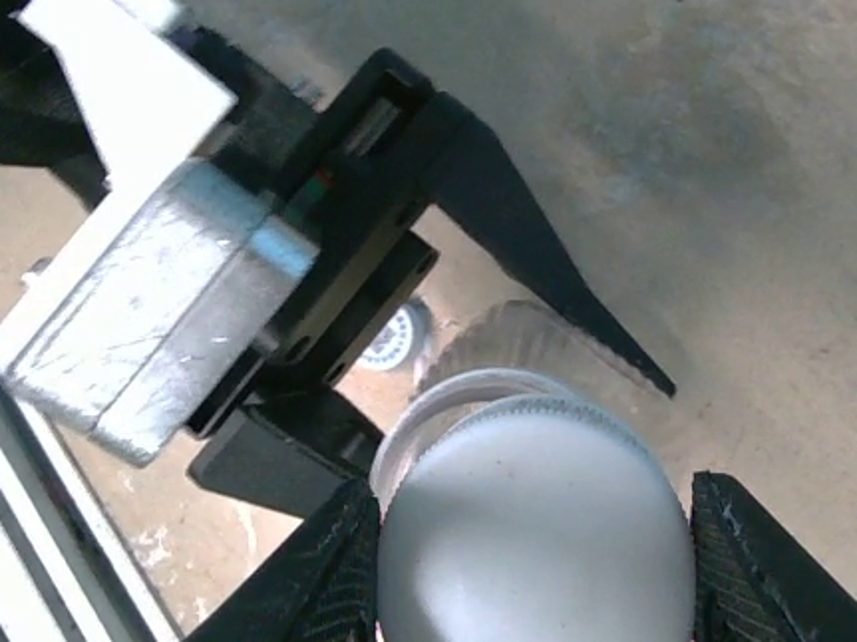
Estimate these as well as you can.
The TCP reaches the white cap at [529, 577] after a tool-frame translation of 0.0 in left, 0.0 in down and 0.3 in back.
